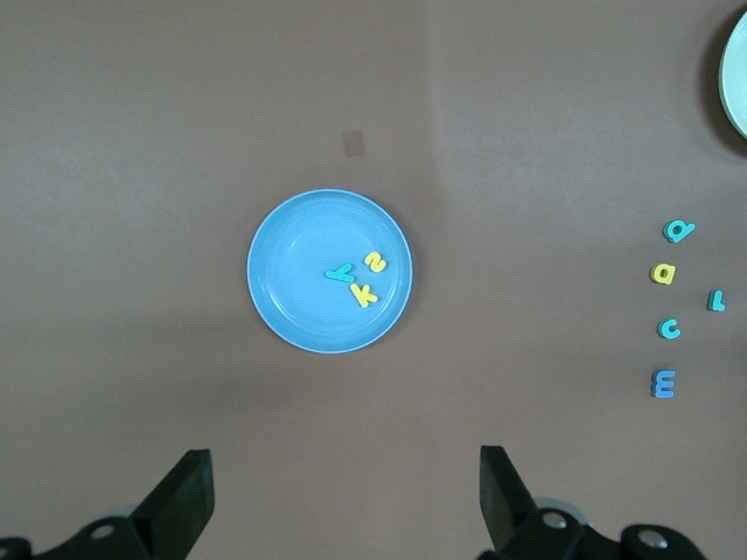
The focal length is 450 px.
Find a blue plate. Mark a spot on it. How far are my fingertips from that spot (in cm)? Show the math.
Where the fingertips would meet: pixel (348, 456), depth ≈ 16.4 cm
Blue plate: pixel (325, 230), depth ≈ 55.6 cm
Forward = object depth - fingertip depth = 55.6 - 16.4 = 39.2 cm
Right of the fingertips ≈ -5.4 cm
Down from the fingertips ≈ -12.9 cm
Total distance = √(forward² + right² + down²) = √(39.2² + (-5.4)² + (-12.9)²) = 41.6 cm
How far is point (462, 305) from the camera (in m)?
0.572
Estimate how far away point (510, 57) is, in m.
0.537
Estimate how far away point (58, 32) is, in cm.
53.0
